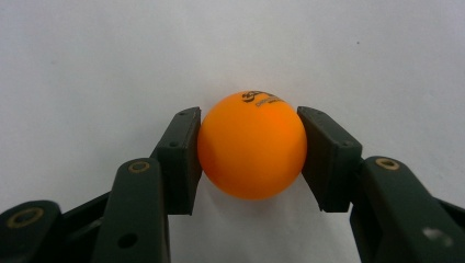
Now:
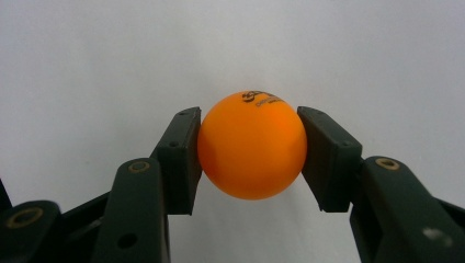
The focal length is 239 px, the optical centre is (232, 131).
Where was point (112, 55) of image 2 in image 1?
out of view
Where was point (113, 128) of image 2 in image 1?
[85, 13]
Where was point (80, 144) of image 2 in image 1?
[43, 38]
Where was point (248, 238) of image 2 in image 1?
hidden
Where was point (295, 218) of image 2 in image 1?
[334, 103]
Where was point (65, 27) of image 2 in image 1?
out of view
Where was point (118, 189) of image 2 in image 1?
on the gripper
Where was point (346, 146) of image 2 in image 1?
on the gripper
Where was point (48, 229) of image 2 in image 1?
on the gripper
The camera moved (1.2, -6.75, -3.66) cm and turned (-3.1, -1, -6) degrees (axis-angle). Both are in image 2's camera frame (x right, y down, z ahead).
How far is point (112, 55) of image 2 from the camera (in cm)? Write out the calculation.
Match in image 1: out of view, so can't triangulate
Depth: about 14.5 cm
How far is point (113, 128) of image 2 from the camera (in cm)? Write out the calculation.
Match in image 1: (85, 13)
Lens distortion: small
Without the rotation = (85, 13) rotated by (3.1, 1, 6) degrees = (100, -17)
Parallax in y = -17 - 128 = -145 px
Pixels from centre = -17 - 131 = -148 px
Depth = (focal length * move down - pixels from centre * move ahead) / parallax = (239 * (-6.75) - (-148) * (-3.66)) / (-145) = (-1613.25 - 541.68) / (-145) = -2154.93 / (-145) = 14.9 cm
